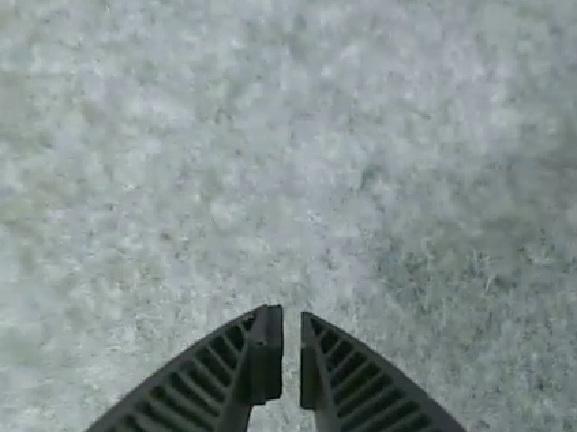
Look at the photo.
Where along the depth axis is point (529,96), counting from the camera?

That's 198 millimeters.

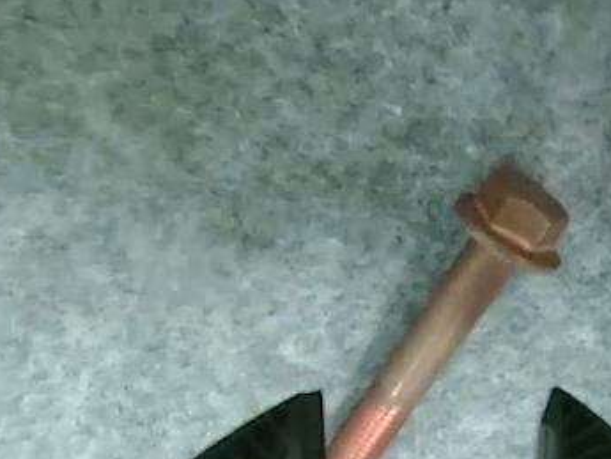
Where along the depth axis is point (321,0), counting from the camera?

That's 139 millimeters.

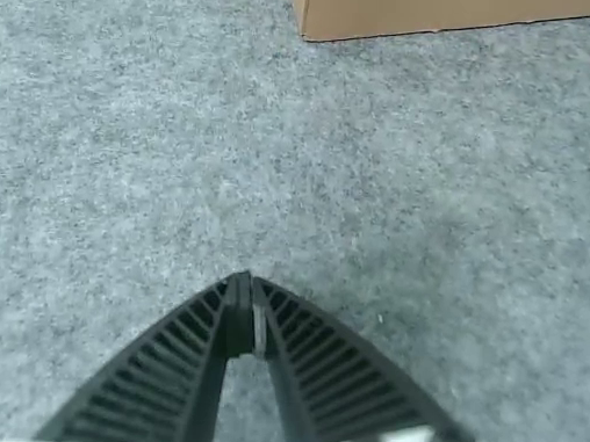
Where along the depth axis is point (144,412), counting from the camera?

That's 84 millimeters.

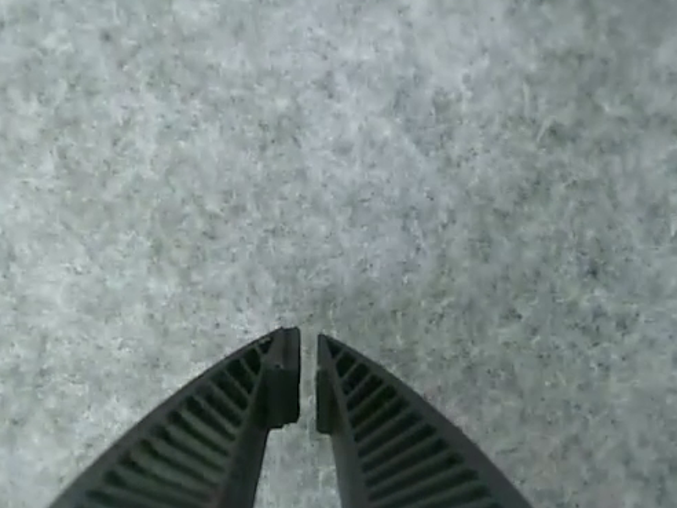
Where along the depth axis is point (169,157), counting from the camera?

That's 145 millimeters.

